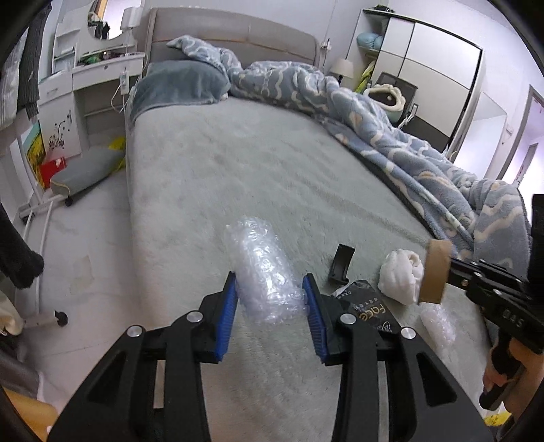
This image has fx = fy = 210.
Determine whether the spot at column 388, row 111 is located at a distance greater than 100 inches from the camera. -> no
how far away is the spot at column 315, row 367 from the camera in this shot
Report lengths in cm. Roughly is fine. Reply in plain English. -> The spot at column 315, row 367 lies at roughly 15 centimeters from the camera.
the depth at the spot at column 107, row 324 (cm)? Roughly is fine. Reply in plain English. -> In camera coordinates, the spot at column 107, row 324 has a depth of 44 centimeters.
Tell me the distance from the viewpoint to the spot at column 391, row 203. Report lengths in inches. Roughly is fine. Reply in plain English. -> In camera coordinates, the spot at column 391, row 203 has a depth of 15 inches.
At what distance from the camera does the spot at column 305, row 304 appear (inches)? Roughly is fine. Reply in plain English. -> The spot at column 305, row 304 is at a depth of 4 inches.
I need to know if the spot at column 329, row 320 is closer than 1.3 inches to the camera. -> no
